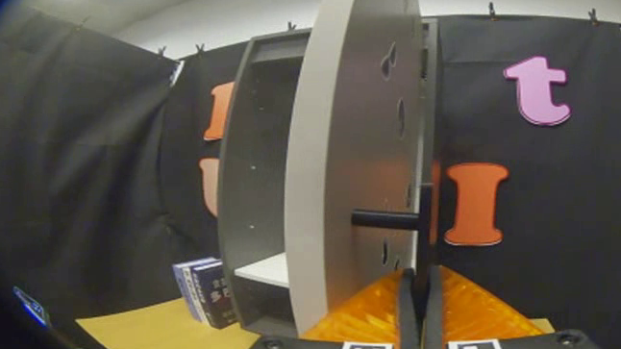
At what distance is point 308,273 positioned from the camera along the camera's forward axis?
0.121 meters

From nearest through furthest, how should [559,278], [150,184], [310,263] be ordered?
[310,263]
[559,278]
[150,184]

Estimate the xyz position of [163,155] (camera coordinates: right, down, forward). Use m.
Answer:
(-0.727, -0.094, 1.408)

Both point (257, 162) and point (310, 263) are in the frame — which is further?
point (257, 162)

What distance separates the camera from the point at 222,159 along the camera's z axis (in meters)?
0.644

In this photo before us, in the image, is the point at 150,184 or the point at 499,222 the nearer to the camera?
the point at 499,222

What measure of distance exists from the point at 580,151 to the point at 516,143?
0.666 feet

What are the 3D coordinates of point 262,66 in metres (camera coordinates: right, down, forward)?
(-0.129, -0.284, 0.709)

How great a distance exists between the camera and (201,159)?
1308 millimetres

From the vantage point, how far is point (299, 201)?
0.405 feet

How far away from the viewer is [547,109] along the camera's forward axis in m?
0.709

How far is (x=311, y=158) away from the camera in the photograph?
12.3 centimetres

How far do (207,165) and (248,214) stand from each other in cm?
65.5

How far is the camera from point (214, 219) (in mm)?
1241

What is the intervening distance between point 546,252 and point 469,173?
0.358 m

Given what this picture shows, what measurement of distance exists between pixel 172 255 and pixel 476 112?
54.17 inches

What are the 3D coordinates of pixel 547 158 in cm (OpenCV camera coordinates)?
(65.6, -5.1, 70.0)

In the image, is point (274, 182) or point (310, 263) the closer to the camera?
point (310, 263)

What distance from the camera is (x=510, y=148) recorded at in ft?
2.480

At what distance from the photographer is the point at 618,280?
0.532 m

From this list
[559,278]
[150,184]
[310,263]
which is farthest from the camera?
[150,184]

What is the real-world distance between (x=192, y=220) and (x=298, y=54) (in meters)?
0.959

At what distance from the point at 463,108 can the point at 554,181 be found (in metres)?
0.372
